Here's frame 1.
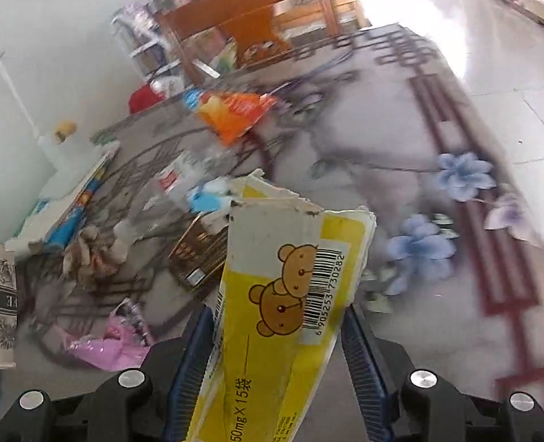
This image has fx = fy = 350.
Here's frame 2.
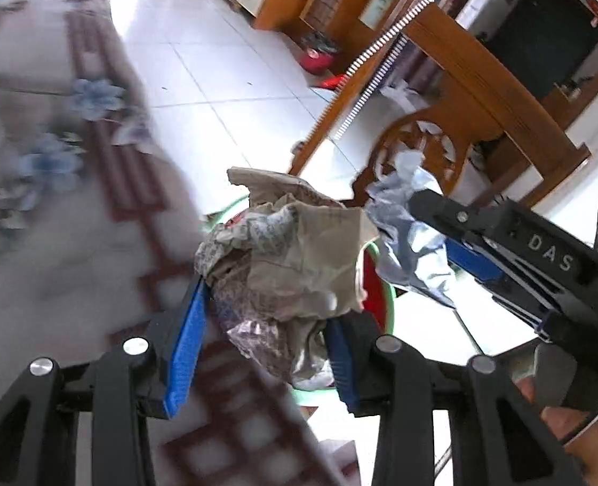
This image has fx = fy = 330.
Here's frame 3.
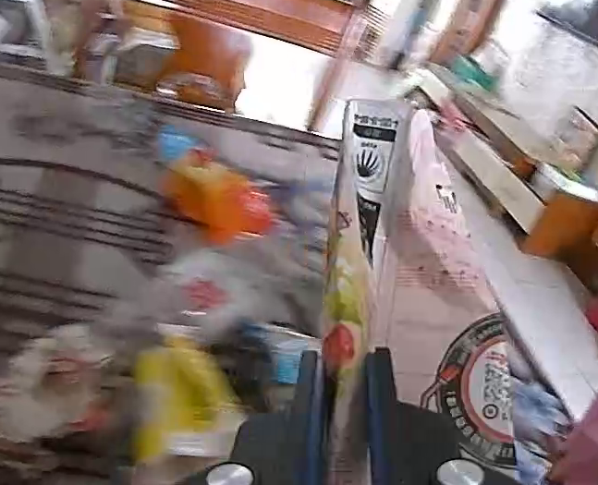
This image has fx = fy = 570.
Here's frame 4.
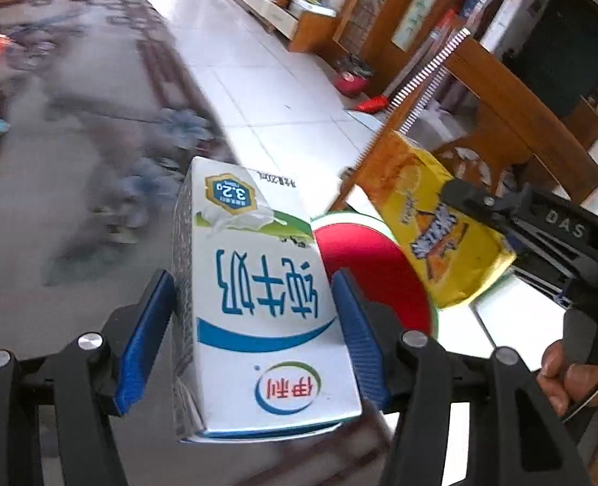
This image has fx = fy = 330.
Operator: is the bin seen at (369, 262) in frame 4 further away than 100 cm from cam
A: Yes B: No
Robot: B
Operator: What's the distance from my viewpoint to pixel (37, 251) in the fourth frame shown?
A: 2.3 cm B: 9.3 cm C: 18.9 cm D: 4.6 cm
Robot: C
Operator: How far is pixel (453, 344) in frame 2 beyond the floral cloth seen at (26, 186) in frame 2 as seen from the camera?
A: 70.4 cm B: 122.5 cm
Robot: B
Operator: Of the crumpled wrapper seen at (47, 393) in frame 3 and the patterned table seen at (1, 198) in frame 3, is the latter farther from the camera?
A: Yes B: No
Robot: A
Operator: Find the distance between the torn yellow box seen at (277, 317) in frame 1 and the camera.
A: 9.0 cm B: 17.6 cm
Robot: A
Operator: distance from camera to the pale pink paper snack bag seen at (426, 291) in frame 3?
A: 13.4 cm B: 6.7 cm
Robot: A
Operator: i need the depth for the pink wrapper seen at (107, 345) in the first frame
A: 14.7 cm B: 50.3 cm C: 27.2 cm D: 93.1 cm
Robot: C
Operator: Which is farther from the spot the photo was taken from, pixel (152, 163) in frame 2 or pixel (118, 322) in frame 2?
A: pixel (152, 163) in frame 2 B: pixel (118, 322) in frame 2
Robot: A
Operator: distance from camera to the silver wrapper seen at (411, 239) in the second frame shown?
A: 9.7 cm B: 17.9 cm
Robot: B
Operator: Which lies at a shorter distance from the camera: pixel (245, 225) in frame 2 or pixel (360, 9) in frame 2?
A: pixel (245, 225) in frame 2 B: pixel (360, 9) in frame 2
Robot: A
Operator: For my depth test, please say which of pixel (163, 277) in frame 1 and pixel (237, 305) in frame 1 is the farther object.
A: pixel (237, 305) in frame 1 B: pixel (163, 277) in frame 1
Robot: B
